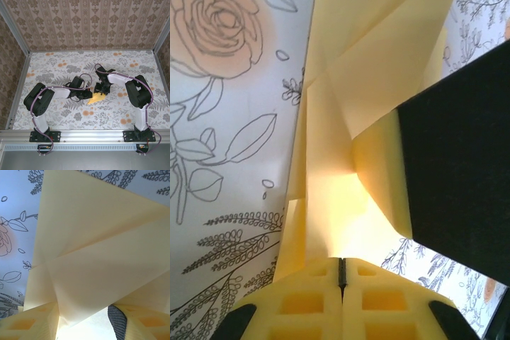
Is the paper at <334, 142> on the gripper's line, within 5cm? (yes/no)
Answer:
Yes.
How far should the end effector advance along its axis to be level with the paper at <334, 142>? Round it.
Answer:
The paper at <334, 142> is 3cm ahead.
